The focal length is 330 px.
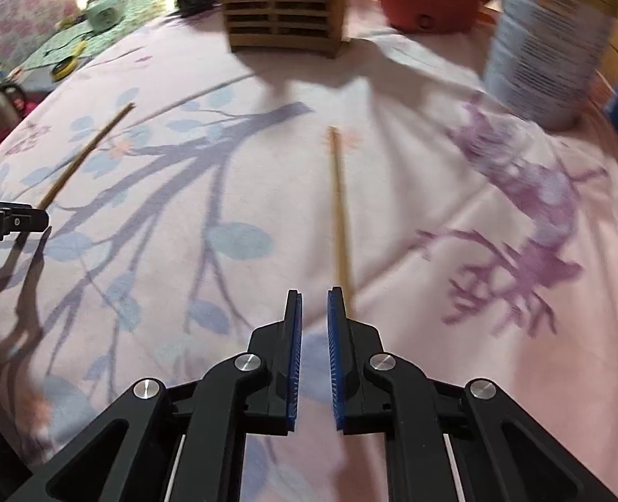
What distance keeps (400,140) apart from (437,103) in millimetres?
76

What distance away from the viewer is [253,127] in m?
0.260

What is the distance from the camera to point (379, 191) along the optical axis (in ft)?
0.707

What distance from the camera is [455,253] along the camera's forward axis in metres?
0.188

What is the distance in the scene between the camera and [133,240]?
20.3 centimetres

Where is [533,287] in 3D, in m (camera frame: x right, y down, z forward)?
(0.139, 0.026, 0.167)

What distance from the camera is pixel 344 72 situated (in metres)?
0.304

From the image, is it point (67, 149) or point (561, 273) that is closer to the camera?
point (561, 273)

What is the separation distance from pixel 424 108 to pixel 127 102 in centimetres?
32.3

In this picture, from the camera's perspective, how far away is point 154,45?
397 mm

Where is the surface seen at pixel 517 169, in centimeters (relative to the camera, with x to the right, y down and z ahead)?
(17.3, -6.3, 22.2)

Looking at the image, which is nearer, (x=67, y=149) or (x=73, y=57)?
(x=67, y=149)

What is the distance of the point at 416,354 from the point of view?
0.158 metres

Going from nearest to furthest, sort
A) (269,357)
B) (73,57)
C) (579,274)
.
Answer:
(269,357)
(579,274)
(73,57)

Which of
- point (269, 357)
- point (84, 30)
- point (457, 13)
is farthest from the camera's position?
point (84, 30)

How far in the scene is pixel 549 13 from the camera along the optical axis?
166 mm

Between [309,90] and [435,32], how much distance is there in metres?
0.227

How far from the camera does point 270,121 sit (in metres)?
0.263

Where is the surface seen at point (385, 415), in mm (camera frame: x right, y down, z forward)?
(17, 38, 66)

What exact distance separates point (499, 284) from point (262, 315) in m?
0.142

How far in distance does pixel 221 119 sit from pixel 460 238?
0.732 feet

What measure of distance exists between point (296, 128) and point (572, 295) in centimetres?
24.4

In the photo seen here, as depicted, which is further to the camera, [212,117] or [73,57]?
[73,57]
